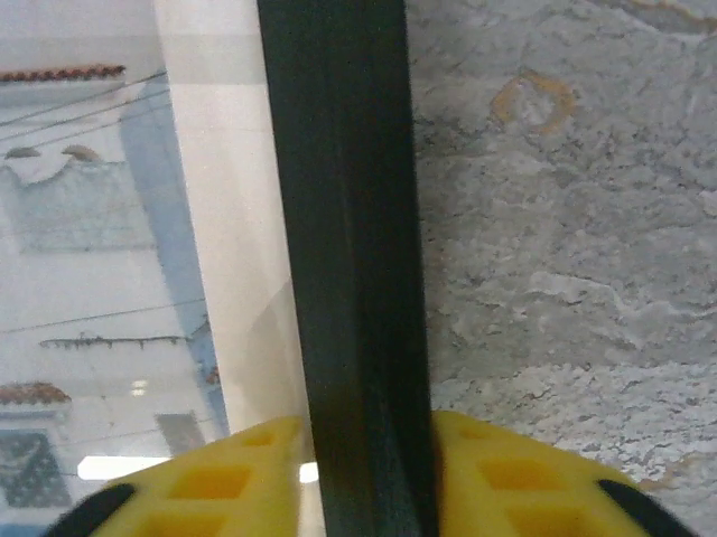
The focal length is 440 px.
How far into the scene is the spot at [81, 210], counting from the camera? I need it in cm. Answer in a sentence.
Measured from the camera, the spot at [81, 210] is 9.6 cm away.

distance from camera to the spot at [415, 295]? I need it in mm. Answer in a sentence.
From the lens, the spot at [415, 295] is about 69 mm away.

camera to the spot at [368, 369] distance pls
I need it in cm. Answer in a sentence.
Seen from the camera, the spot at [368, 369] lies at a depth of 7.1 cm.

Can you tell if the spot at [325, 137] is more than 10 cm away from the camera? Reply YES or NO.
NO

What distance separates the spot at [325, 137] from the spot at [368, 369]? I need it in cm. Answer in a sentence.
Between the spot at [325, 137] and the spot at [368, 369], the distance is 3.7 cm.

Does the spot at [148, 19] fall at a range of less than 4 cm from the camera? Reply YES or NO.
NO

